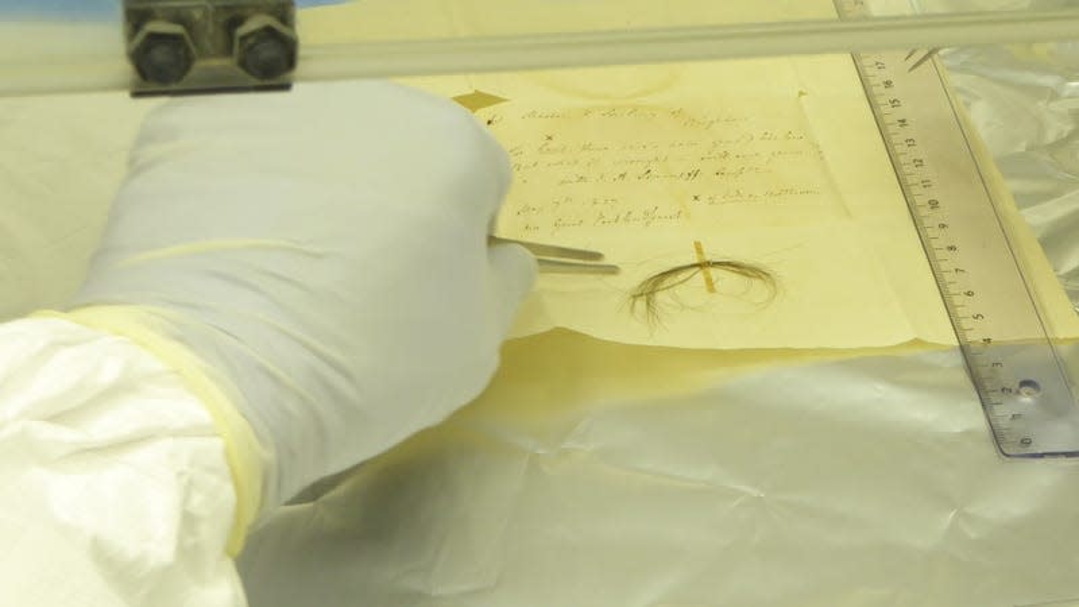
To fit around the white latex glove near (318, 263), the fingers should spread 12.3 centimetres.
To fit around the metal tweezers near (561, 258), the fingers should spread 0.9 centimetres.
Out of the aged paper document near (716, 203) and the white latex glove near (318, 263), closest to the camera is the white latex glove.
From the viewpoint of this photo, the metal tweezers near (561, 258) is 67.7 centimetres away.
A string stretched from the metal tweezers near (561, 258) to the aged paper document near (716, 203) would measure 6.2 centimetres.
